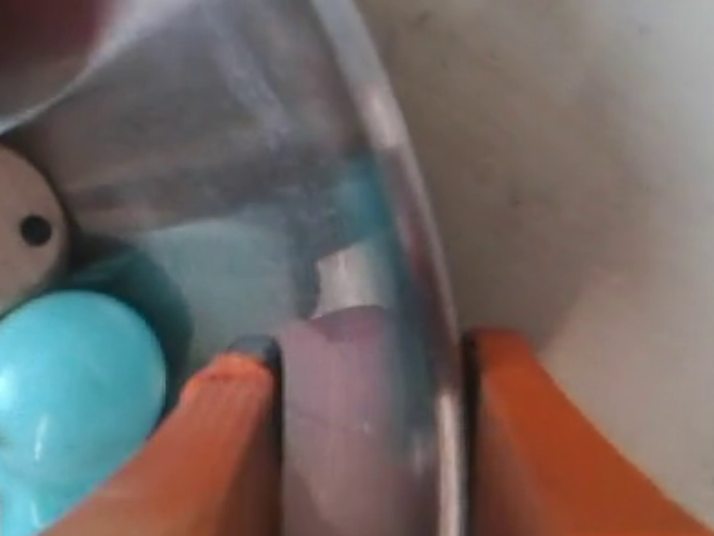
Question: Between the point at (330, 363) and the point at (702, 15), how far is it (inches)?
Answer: Approximately 3 inches.

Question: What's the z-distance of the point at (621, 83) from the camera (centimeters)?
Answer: Approximately 12 centimeters.

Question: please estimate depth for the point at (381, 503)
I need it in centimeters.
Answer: Approximately 13 centimeters.

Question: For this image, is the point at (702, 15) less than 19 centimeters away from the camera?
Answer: Yes.

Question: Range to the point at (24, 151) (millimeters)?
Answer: Approximately 143 millimeters.

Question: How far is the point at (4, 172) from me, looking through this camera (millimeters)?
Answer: Approximately 137 millimeters.

